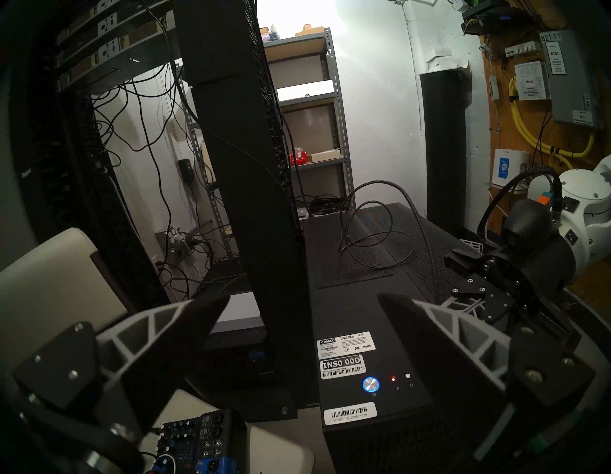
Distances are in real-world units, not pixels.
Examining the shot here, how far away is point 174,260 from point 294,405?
101.3 cm

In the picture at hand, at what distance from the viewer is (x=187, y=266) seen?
142.9cm

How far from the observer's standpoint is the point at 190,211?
1.690 metres

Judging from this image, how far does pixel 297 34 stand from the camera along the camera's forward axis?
3.863 feet

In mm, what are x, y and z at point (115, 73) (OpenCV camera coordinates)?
(-580, -495, 564)

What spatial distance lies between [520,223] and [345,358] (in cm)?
22.4

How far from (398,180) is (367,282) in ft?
5.404

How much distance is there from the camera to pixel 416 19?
131.3 cm

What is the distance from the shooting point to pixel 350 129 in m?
1.667

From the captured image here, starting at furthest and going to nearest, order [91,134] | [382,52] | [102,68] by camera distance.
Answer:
1. [382,52]
2. [91,134]
3. [102,68]

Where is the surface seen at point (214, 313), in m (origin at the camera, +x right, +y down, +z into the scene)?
(-0.039, 0.034, 0.099)

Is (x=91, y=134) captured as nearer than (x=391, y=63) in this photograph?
Yes

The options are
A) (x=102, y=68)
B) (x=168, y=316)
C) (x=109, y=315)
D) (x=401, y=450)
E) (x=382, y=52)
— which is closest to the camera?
(x=168, y=316)

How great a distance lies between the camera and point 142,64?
0.577m

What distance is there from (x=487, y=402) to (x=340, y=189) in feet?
5.807

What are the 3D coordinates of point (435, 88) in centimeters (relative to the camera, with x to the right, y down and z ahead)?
(84.4, -94.1, 133.2)

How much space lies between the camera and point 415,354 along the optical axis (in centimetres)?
8.1

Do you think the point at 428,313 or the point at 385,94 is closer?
the point at 428,313

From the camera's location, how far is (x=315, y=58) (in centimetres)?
145.8

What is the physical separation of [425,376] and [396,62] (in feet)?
6.633

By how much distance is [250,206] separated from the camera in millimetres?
511

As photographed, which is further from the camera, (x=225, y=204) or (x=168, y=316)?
(x=225, y=204)

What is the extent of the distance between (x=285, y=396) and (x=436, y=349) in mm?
1004
